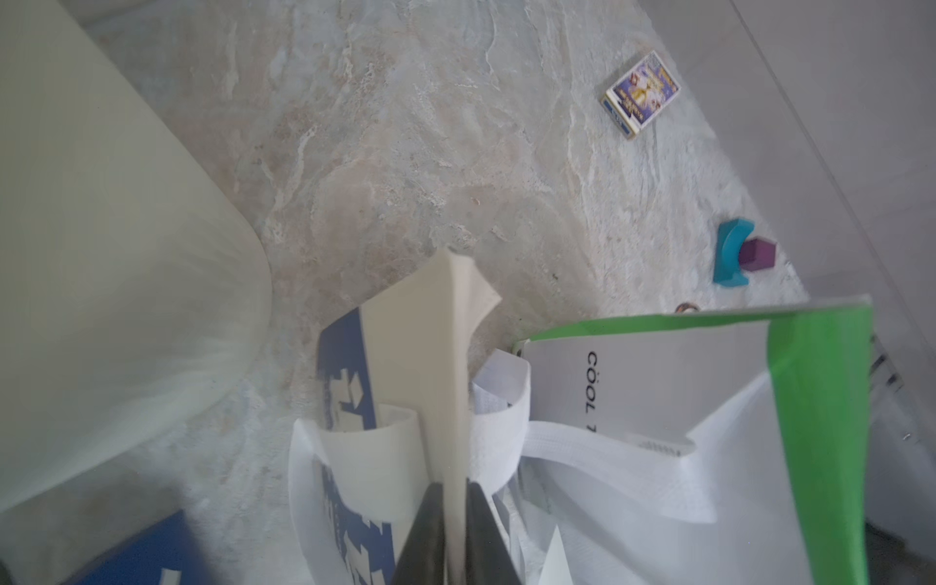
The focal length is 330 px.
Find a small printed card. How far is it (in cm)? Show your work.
Location: (645, 90)
Opposite edges: (624, 75), (657, 112)
Size in the image = √((657 − 624)² + (112 − 75)²) = 50 px
True size ≈ 5.9 cm
Depth = focal length × true size ÷ size in the image = 330 × 5.9 ÷ 50 = 38.9 cm
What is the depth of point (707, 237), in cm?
41.6
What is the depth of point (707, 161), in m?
0.43
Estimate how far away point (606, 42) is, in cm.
41.1
